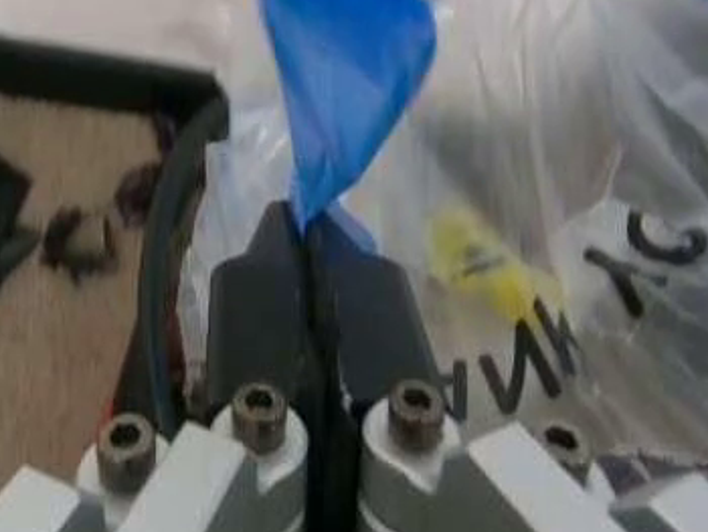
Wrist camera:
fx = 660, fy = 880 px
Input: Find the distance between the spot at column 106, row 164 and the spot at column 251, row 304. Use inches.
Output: ~18.8 inches
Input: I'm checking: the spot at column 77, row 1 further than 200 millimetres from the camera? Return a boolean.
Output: True
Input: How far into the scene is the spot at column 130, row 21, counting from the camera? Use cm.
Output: ~49.7 centimetres
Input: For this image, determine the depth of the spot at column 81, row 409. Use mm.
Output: ~458 millimetres
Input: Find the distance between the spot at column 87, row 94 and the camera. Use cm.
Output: ~53.5 centimetres
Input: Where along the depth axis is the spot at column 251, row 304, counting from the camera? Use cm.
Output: ~10.9 centimetres
